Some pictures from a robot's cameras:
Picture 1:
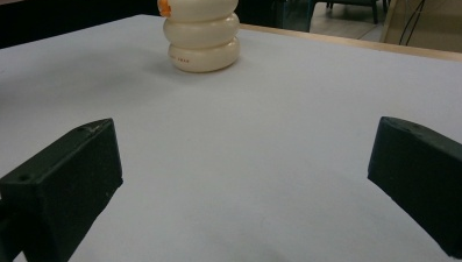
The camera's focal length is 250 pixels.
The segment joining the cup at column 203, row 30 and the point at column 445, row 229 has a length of two hundred ninety-four millimetres.
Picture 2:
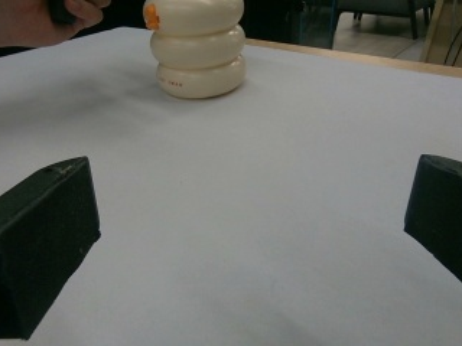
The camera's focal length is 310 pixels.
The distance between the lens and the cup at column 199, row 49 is three hundred five millimetres.
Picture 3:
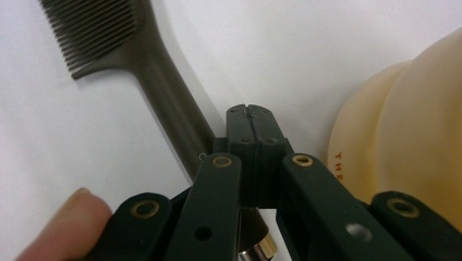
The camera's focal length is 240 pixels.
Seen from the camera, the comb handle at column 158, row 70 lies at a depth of one hundred ten millimetres.
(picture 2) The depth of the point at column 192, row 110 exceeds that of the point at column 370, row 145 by seventy-three millimetres.
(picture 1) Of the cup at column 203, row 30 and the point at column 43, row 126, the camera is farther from the cup at column 203, row 30.
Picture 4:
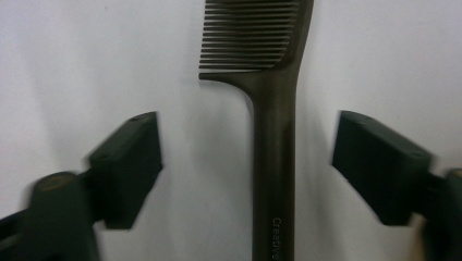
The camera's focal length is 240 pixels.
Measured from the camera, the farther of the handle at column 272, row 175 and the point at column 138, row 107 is the point at column 138, row 107.
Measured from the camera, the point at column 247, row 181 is one hundred nineteen millimetres away.
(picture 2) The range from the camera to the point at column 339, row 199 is one hundred ninety-nine millimetres.
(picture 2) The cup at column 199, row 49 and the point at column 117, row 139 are one hundred seventeen millimetres apart.
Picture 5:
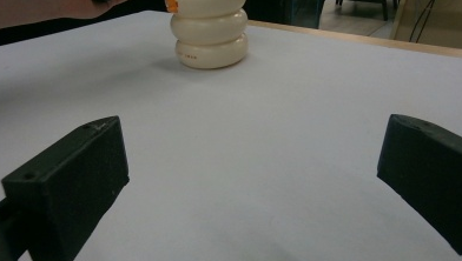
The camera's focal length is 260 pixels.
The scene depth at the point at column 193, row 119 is two hundred forty-eight millimetres.
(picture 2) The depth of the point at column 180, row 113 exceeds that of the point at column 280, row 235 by one hundred forty millimetres.
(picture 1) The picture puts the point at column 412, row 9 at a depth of one thousand two hundred eighteen millimetres.
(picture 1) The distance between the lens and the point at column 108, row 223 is one hundred sixty millimetres.
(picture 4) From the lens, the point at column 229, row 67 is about one hundred thirteen millimetres away.
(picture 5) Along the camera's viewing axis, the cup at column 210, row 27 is three hundred five millimetres out.
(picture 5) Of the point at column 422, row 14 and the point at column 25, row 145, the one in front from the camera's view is the point at column 25, row 145.
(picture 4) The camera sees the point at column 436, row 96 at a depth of one hundred sixteen millimetres.
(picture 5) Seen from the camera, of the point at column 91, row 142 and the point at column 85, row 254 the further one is the point at column 85, row 254.
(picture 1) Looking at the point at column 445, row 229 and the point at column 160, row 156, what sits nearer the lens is the point at column 445, row 229.
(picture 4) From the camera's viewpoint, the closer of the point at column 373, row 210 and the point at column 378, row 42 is the point at column 373, row 210.
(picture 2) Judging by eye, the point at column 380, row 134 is two hundred fifty-eight millimetres from the camera.
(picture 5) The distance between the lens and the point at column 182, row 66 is three hundred fifty-eight millimetres.
